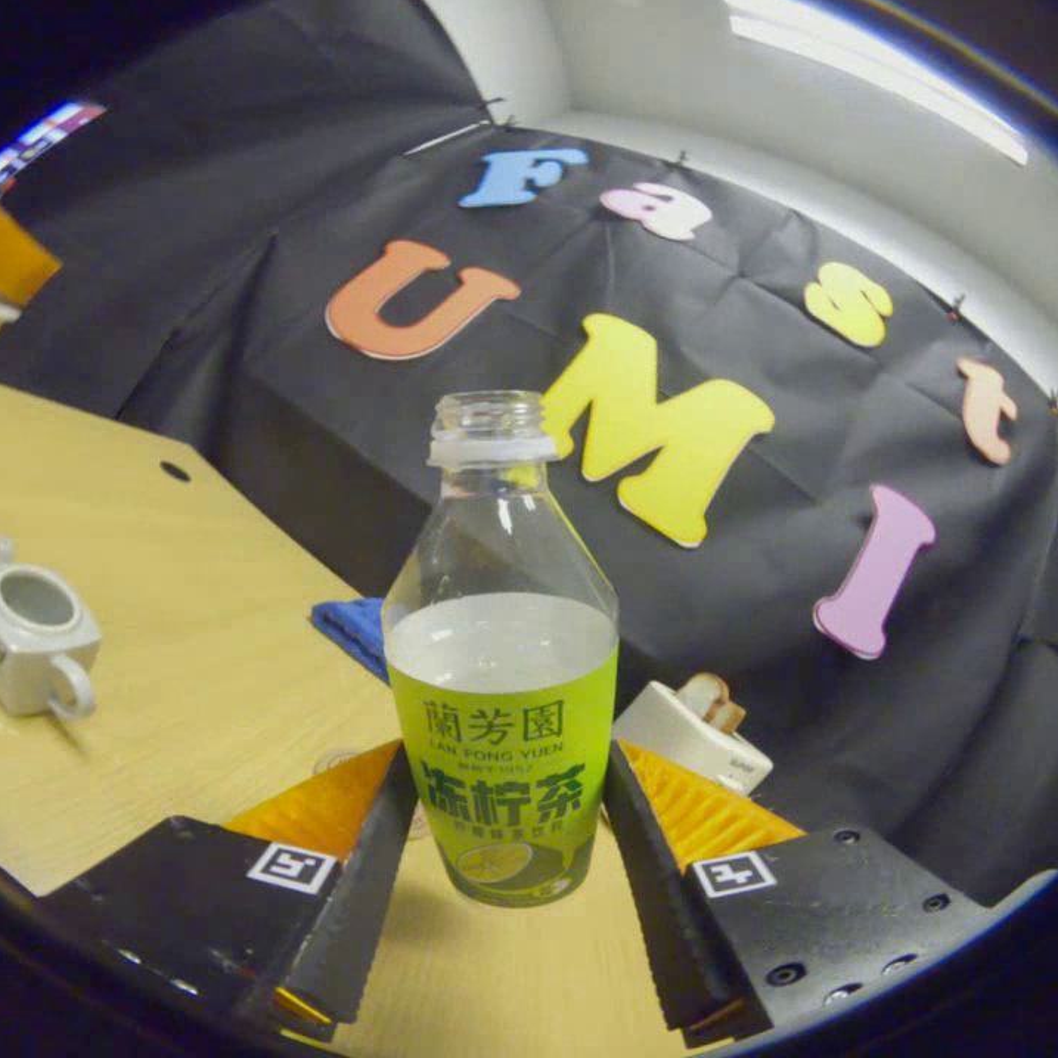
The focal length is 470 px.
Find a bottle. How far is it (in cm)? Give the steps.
Location: (498, 602)
Endpoints: (385, 648), (616, 648)
Apparent size = 616 − 385 = 231 px
Actual size ≈ 5.3 cm
Depth = focal length × actual size ÷ apparent size = 470 × 5.3 ÷ 231 = 10.8 cm
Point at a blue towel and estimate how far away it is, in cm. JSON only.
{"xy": [347, 620], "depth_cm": 46.4}
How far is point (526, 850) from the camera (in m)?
0.11
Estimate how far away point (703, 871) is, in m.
0.06
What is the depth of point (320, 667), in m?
0.41
